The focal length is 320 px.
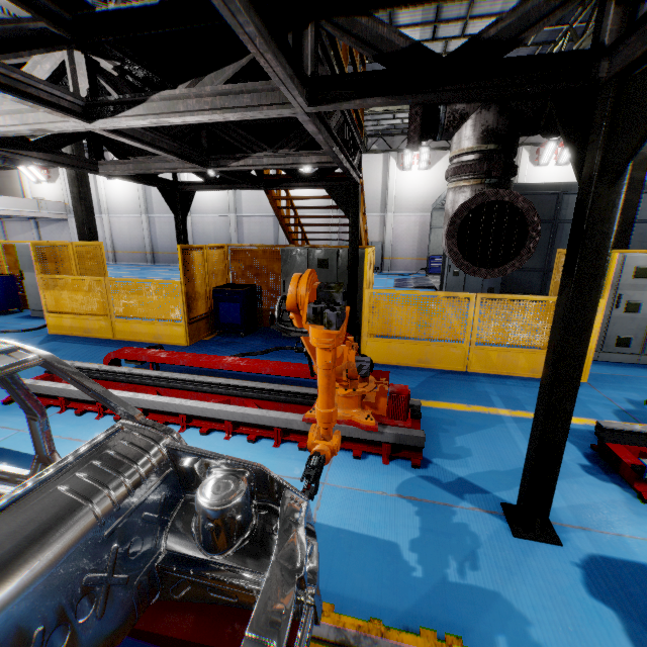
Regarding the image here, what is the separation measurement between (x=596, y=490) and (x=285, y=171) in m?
6.75

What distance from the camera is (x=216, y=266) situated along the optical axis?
27.7ft

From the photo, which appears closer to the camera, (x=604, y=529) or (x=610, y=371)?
(x=604, y=529)

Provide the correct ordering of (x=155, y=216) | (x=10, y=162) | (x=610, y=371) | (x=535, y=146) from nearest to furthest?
(x=610, y=371)
(x=535, y=146)
(x=155, y=216)
(x=10, y=162)

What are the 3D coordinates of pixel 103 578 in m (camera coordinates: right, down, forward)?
(-1.01, 1.17, 1.49)

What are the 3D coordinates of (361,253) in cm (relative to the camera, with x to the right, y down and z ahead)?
(85, -158, 729)

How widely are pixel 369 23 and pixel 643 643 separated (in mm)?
4440

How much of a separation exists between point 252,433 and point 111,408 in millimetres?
2244

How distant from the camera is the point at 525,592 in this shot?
7.61 feet

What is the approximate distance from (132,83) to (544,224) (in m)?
14.4

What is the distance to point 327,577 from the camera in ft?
7.90

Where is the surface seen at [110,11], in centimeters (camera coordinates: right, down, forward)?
(-170, -249, 258)

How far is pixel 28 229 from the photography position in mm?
30250

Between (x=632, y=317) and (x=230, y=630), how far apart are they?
832 centimetres

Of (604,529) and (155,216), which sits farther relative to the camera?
(155,216)

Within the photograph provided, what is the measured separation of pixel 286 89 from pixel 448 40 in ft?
43.2

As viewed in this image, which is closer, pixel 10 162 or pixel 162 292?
pixel 162 292

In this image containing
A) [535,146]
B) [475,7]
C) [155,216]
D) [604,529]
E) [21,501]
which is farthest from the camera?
[155,216]

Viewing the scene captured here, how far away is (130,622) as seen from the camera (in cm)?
162

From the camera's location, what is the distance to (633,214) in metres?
7.33

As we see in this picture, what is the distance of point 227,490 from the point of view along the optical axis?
1810 mm

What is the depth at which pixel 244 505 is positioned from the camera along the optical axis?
1.80 meters

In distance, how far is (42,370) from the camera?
602 cm
